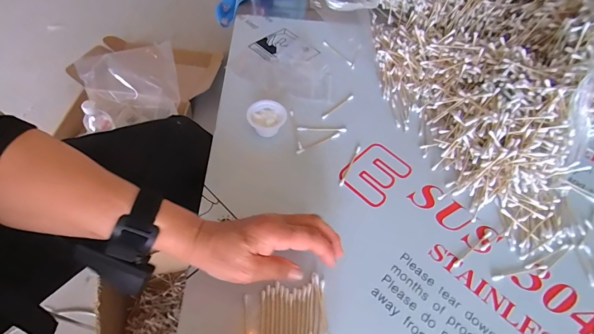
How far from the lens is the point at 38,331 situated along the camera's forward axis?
1.110 ft

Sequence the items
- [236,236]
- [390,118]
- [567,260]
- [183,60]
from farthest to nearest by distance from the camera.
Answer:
[183,60], [390,118], [567,260], [236,236]

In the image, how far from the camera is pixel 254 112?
0.47 m

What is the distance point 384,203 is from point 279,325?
0.20 meters

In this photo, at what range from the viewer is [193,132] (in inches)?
17.61

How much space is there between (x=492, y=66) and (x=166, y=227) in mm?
491

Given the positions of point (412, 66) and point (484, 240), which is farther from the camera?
point (412, 66)

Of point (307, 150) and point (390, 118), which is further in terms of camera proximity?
point (390, 118)

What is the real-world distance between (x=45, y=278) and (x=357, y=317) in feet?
1.09

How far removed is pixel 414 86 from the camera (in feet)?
1.74

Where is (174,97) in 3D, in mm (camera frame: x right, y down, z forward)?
(-369, -211, 990)

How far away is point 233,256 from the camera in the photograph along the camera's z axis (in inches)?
11.46

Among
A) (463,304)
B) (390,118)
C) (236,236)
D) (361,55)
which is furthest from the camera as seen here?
(361,55)

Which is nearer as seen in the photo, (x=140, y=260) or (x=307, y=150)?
(x=140, y=260)

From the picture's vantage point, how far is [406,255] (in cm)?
38.8

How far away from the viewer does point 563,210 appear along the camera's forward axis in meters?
0.43

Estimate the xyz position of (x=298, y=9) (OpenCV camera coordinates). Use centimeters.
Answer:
(0.3, -32.8, 68.4)

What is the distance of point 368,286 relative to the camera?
366 mm

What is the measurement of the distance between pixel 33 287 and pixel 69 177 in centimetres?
15.6

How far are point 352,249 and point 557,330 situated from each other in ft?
0.76

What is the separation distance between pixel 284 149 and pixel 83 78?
2.712 feet

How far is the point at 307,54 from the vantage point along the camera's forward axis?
0.59 metres

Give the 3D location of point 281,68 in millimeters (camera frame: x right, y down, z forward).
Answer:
(-25, -164, 545)
